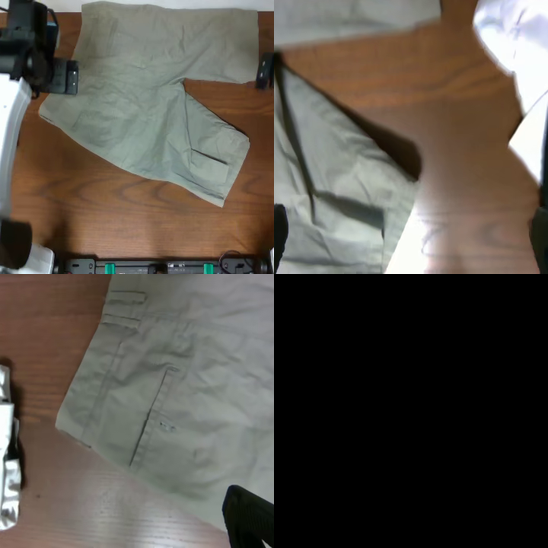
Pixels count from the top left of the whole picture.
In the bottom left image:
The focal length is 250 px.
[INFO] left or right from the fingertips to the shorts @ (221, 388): Right
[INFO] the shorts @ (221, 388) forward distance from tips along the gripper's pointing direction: 22.6 centimeters
